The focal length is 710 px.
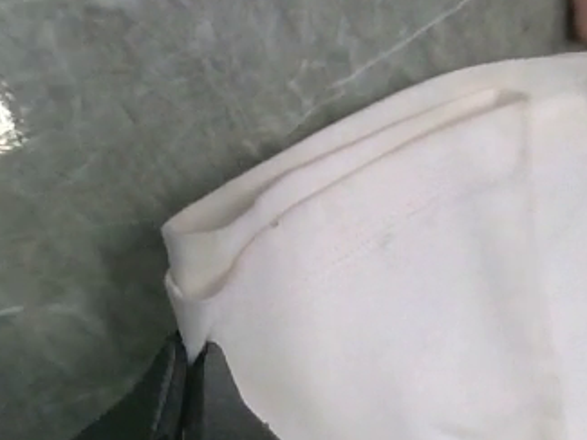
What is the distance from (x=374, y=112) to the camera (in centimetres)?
19.5

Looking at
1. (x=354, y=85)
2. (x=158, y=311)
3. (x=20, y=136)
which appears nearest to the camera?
(x=20, y=136)

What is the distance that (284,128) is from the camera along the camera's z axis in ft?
0.640

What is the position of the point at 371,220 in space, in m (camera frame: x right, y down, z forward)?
(0.020, 0.001, 0.189)

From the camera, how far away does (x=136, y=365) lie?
17.8cm

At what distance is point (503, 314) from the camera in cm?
21.4

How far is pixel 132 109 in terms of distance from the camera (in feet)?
0.564

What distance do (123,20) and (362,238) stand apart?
8.1 cm

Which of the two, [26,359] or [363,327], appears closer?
[26,359]

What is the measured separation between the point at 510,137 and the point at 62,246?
12.9 centimetres

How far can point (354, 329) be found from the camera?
0.616ft

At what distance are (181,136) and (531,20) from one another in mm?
128

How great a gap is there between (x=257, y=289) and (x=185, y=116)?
0.047m

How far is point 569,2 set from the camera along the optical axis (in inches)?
9.76

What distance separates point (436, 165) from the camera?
19.8 cm

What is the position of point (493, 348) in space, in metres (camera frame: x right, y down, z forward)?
(0.059, 0.038, 0.213)

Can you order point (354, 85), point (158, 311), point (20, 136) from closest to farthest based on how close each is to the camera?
point (20, 136) < point (158, 311) < point (354, 85)

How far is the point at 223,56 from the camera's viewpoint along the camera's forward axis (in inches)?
7.22

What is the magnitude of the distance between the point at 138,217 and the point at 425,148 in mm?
79

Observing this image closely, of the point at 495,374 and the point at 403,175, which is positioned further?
the point at 495,374

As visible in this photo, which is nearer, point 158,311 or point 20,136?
point 20,136

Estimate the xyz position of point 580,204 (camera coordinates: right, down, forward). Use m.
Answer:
(0.089, -0.004, 0.230)

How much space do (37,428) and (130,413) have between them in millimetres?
83
